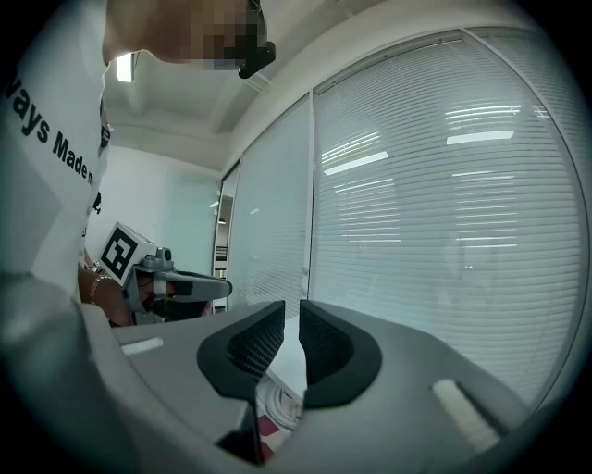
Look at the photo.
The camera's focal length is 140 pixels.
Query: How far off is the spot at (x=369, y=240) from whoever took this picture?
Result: The estimated depth of the spot at (x=369, y=240) from the camera is 479 millimeters.
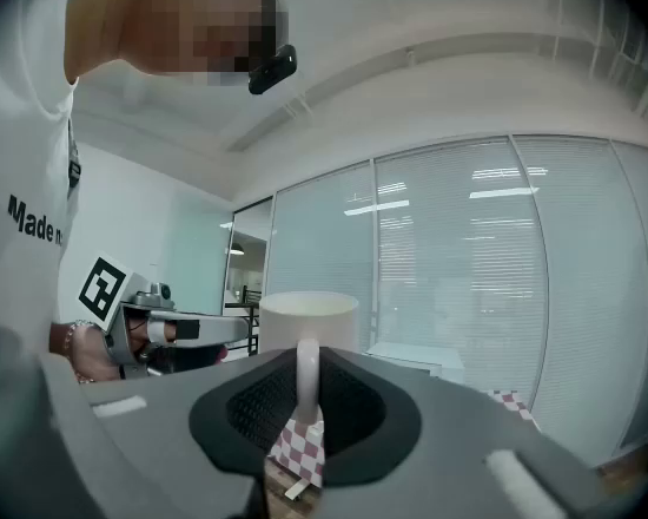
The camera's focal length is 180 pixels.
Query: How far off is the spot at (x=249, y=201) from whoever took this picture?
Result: The estimated depth of the spot at (x=249, y=201) from the camera is 2486 millimeters.
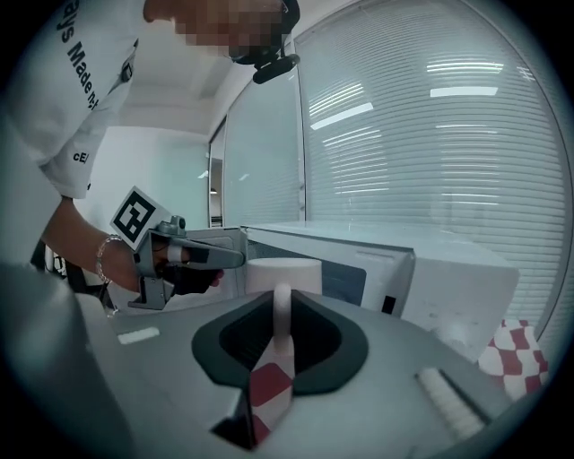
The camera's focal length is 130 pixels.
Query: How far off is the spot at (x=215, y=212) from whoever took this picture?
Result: The estimated depth of the spot at (x=215, y=212) from the camera is 2440 millimeters.
